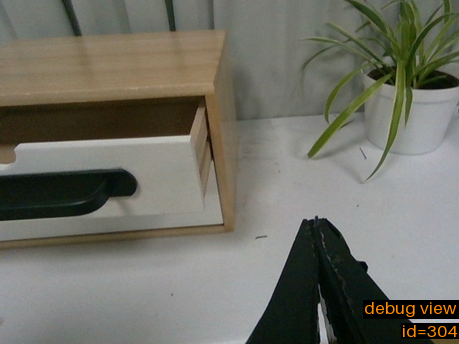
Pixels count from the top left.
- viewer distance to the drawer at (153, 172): 29 cm
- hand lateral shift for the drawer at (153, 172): 11 cm to the left
